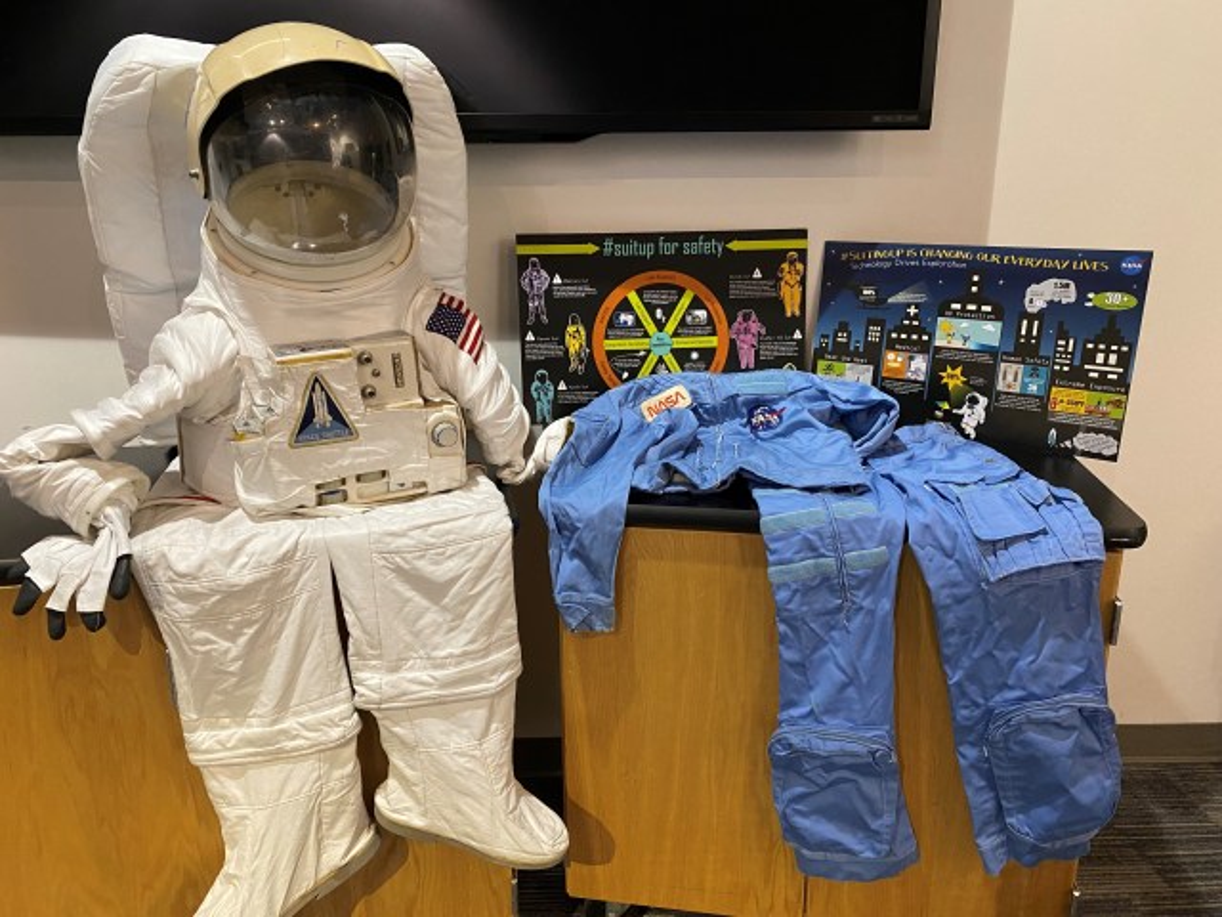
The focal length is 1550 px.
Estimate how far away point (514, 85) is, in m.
2.55
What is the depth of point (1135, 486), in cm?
289.0
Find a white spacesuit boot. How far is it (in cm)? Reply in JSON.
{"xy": [464, 782], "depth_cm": 234.5}
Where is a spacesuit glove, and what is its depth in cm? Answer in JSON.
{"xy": [79, 572], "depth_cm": 218.3}
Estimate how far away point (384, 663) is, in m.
2.31
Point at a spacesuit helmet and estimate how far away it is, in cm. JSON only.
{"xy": [302, 144], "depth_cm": 218.4}
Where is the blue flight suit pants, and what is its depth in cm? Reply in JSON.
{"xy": [1012, 642], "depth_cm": 227.6}
